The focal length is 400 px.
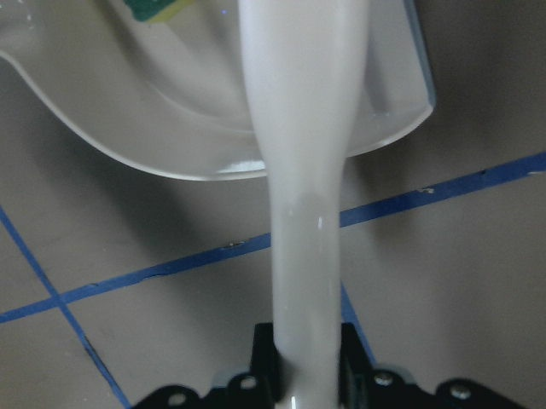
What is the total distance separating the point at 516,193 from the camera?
20.1cm

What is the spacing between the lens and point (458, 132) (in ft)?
0.649

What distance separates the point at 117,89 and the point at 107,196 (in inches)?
3.38

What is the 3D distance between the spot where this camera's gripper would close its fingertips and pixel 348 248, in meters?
0.093

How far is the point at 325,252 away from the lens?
13.1 centimetres

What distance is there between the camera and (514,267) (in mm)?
216

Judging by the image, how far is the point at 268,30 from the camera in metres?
0.119

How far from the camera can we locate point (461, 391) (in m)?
0.104

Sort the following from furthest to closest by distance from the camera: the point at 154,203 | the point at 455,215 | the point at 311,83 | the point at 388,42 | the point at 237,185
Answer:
1. the point at 154,203
2. the point at 237,185
3. the point at 455,215
4. the point at 388,42
5. the point at 311,83

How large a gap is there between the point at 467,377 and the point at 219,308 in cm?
17.1

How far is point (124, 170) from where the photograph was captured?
0.874 ft

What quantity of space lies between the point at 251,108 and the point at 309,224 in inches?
1.70

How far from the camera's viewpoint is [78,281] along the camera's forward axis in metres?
0.323

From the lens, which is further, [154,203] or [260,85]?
[154,203]

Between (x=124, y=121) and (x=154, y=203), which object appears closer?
(x=124, y=121)

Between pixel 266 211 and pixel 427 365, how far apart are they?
0.145m

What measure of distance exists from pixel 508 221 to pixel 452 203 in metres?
0.030

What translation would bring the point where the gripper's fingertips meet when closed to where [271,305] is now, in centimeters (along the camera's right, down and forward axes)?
(-1.4, 1.1, 11.4)

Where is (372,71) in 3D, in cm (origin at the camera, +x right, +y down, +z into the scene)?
(4.9, -6.7, 19.6)

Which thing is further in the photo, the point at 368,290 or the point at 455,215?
the point at 368,290

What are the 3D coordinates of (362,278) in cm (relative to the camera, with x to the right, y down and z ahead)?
(5.5, 4.5, 24.6)

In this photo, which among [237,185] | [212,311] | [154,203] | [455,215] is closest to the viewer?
[455,215]

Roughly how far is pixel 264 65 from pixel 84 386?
1.248ft

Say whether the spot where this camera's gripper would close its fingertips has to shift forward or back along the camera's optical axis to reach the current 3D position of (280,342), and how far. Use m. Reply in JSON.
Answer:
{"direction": "back", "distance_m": 0.026}

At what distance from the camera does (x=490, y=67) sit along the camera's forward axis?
183 millimetres

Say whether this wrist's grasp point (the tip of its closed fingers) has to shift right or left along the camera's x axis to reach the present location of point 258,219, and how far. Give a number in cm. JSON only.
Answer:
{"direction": "left", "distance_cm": 2.2}

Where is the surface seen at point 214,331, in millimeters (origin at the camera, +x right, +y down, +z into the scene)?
(-45, 95, 300)
